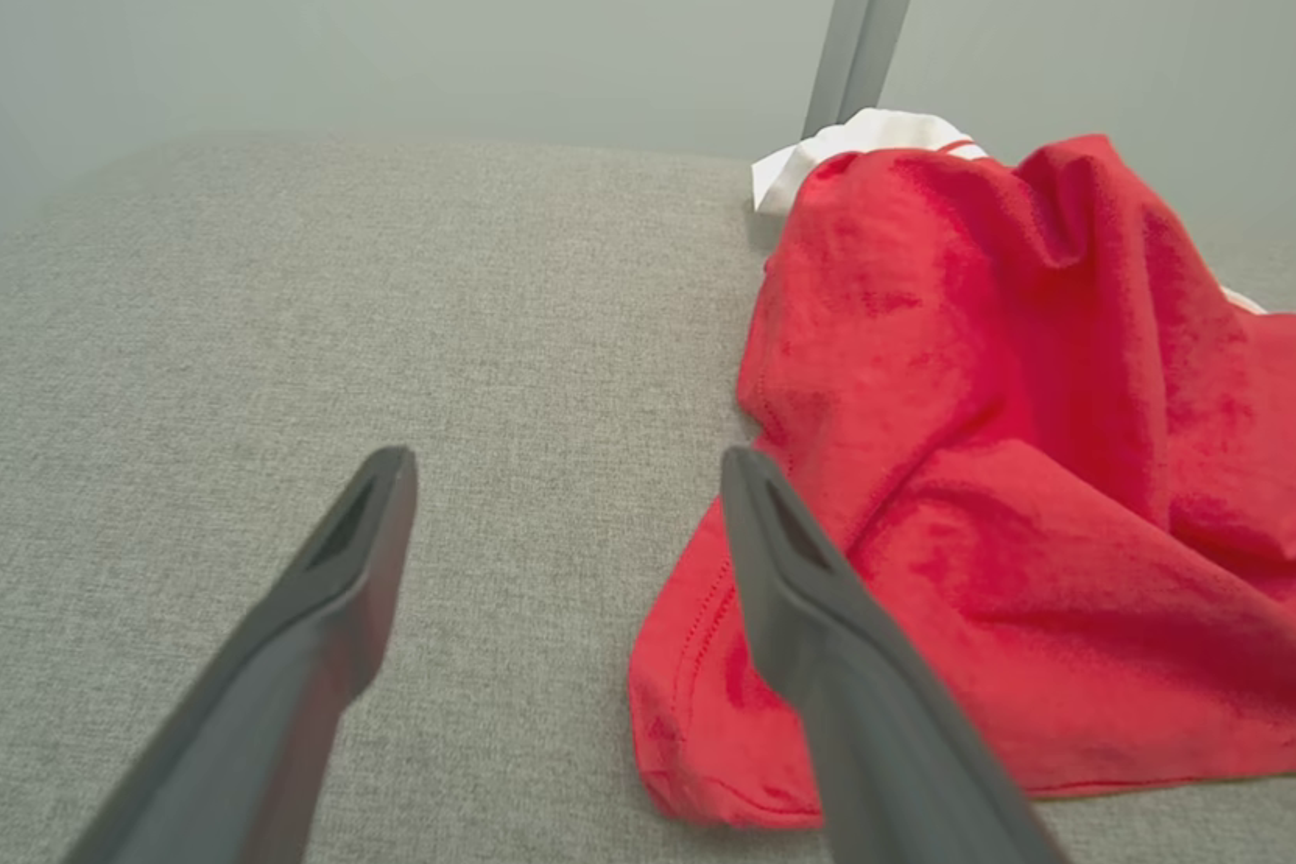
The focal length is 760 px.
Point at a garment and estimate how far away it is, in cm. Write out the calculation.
Pixel: (1178, 498)
Endpoints: (1139, 181), (1139, 786)
Span in pixels = 786 − 181 = 605 px
True span ≈ 16.4 cm
Depth = focal length × true span ÷ span in pixels = 760 × 16.4 ÷ 605 = 20.6 cm
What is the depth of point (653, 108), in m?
0.77
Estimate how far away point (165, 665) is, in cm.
19.2
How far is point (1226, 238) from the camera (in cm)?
40.9
